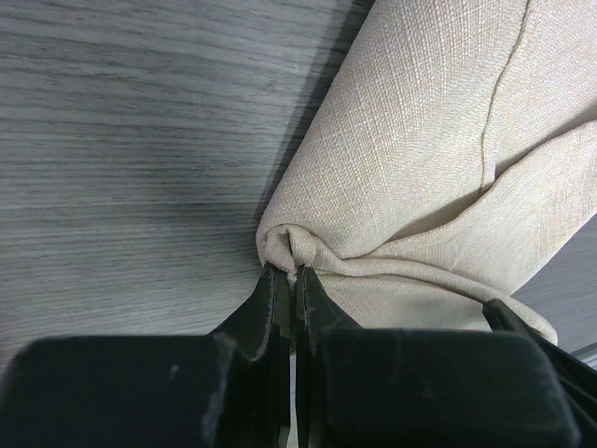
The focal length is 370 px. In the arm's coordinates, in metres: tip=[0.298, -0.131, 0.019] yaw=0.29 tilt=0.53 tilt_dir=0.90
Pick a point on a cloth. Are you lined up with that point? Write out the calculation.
Cloth: at (440, 176)
Going straight down, the gripper lands at: (284, 262)
Offset right in the image: about 0.073 m
Offset up in the image: about 0.027 m
Image right, in the arm's axes = (cos(yaw), sin(yaw)) = (cos(0.29), sin(0.29)) = (0.958, 0.286)
Image up, in the arm's axes = (-sin(yaw), cos(yaw)) = (-0.286, 0.958)
Move = offset right * image right + offset up * image up = 0.073 * (0.958, 0.286) + 0.027 * (-0.286, 0.958) = (0.062, 0.047) m
Target = tip + move = (0.298, -0.131) + (0.062, 0.047) = (0.360, -0.084) m
Distance to move = sqrt(0.062^2 + 0.047^2) = 0.078 m
Lined up (within 0.02 m)? 0.078 >= 0.02, so no
